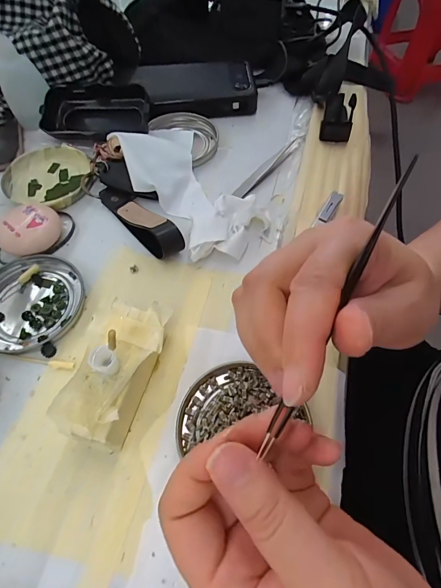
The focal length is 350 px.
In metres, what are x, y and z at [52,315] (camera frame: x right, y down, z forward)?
(-0.124, 0.015, 0.261)

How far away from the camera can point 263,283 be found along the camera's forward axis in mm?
144

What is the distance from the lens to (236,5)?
1.306 feet

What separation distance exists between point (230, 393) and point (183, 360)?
1.60 inches

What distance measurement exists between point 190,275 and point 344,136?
0.21 m

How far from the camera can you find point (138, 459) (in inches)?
8.38

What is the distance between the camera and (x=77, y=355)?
0.25m

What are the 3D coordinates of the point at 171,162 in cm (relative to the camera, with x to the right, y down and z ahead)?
(-4.6, -12.3, 32.2)

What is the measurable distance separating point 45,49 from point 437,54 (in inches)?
84.20

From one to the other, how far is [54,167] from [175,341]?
0.23 metres

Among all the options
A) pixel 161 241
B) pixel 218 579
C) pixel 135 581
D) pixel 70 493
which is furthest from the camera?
pixel 161 241

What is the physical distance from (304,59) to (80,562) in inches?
19.42

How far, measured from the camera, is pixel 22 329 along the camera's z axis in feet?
0.84

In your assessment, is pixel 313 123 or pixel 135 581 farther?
pixel 313 123

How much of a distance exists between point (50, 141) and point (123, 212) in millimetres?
136

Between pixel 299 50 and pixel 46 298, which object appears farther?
pixel 299 50

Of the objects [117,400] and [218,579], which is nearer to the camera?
[218,579]

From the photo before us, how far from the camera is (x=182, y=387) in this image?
23.4cm

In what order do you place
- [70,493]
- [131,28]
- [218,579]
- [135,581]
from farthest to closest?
[131,28]
[70,493]
[135,581]
[218,579]

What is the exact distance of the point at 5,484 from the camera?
21.0 cm

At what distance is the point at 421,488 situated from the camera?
0.874ft

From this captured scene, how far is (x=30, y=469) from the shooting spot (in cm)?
21.4

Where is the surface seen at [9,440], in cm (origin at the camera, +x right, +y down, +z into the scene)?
(-12.9, 8.9, 22.2)
